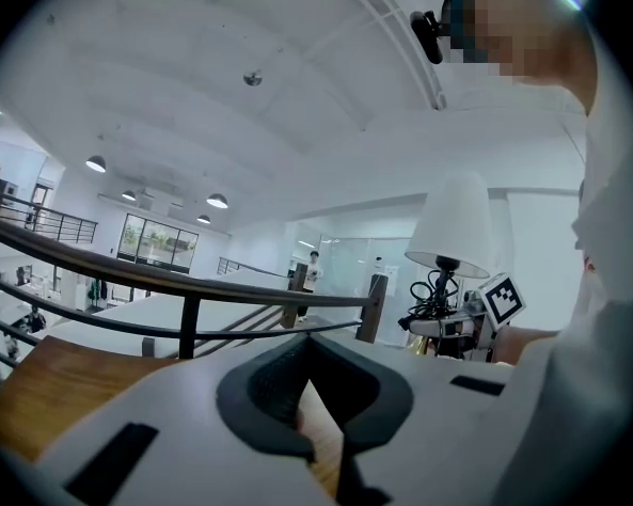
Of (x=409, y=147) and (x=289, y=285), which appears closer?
(x=409, y=147)

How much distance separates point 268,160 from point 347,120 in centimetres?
202.6

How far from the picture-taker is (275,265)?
3.48 m

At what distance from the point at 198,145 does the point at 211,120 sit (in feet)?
3.19

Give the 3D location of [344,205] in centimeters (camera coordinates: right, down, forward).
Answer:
(37.7, -64.3, 213.3)

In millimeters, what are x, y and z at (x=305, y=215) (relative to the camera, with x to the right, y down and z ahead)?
(-183, -664, 2778)

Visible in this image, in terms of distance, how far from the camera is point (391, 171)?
5.672ft

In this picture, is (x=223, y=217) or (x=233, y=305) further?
(x=223, y=217)

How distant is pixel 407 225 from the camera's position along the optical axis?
3252mm

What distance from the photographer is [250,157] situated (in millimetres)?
3283

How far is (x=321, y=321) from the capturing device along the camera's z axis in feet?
12.70

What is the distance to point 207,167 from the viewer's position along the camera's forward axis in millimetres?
3529

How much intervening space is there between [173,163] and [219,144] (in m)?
1.91

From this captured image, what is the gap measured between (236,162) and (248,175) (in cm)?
51.3

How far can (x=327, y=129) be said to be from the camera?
2423 millimetres

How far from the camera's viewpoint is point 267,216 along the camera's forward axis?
3.65 meters
